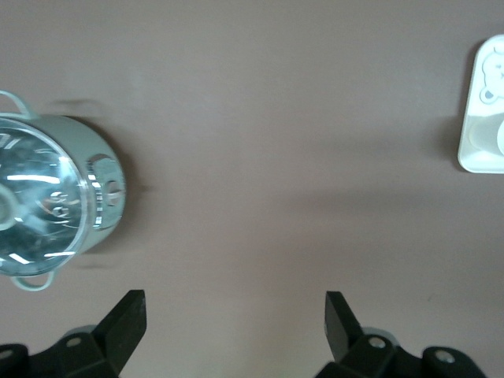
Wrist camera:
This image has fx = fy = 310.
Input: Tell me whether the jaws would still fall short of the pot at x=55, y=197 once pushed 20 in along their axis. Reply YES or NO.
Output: NO.
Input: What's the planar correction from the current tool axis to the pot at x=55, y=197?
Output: Left 12.1 in, up 1.0 in.
